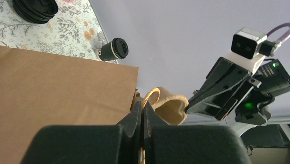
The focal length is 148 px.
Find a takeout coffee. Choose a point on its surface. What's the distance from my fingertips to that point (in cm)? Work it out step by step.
Where the fingertips would meet: pixel (143, 102), depth ≈ 14.9 cm
Takeout coffee: pixel (114, 50), depth ≈ 58.0 cm
Ahead = object depth - fingertip depth = 58.0 - 14.9 = 43.1 cm
Right of the fingertips ≈ -12.3 cm
Down from the fingertips ≈ -15.1 cm
Straight-line distance = √(ahead² + right² + down²) = √(43.1² + (-12.3)² + (-15.1)²) = 47.3 cm
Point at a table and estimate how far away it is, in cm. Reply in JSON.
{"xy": [72, 27], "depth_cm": 54.6}
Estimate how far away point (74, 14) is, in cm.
56.9
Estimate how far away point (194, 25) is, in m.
0.641
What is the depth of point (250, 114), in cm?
33.3
